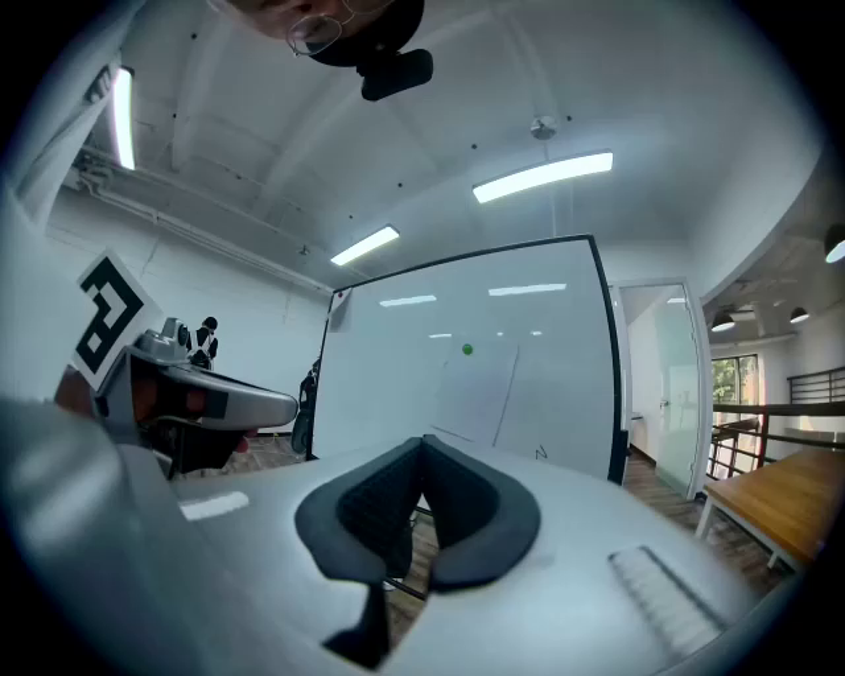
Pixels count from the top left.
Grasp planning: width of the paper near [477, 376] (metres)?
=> I'd put it at 0.199 m.
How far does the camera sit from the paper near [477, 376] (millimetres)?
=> Estimated at 563 mm.
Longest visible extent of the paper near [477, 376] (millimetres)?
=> around 295 mm
